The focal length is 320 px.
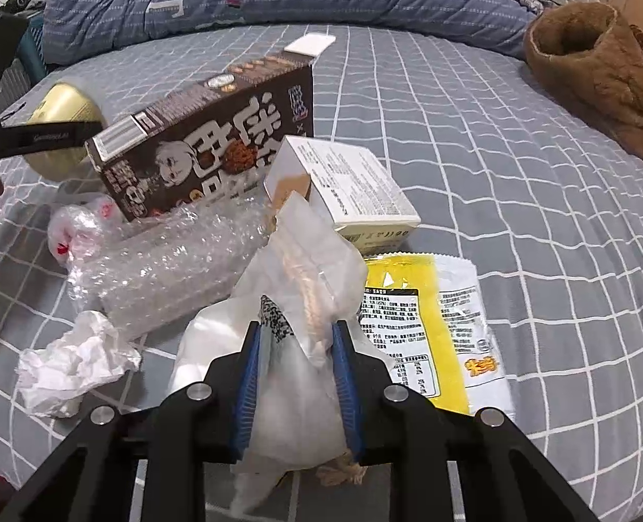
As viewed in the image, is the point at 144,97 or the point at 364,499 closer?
the point at 364,499

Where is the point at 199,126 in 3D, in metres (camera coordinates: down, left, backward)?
(-0.076, 0.068, -0.160)

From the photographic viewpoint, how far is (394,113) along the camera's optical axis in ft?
1.073

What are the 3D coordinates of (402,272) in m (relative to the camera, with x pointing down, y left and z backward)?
(0.007, -0.046, -0.180)

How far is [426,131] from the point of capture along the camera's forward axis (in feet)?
0.991

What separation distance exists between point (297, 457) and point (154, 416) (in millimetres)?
51

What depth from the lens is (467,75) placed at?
1.505 ft

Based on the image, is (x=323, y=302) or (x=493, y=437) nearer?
(x=493, y=437)

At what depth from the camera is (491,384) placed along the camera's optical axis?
0.454ft

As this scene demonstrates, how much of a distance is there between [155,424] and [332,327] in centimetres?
6.4

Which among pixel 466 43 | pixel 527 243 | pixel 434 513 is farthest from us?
pixel 466 43

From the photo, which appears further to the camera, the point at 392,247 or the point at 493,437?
the point at 392,247

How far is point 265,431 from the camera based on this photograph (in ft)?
0.293

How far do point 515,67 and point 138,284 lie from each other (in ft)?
2.696

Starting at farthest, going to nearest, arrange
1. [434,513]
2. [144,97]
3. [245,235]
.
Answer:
[144,97] > [245,235] > [434,513]

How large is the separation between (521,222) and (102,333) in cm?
29.8

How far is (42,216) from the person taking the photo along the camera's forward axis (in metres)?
0.225

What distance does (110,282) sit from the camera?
14.2 cm

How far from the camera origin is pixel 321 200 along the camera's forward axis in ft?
0.514

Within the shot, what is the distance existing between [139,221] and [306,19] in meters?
0.763

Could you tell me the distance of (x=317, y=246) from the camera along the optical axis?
127mm

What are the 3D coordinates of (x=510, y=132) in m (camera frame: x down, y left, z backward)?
(-0.154, -0.234, -0.320)

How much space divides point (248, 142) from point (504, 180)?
228mm
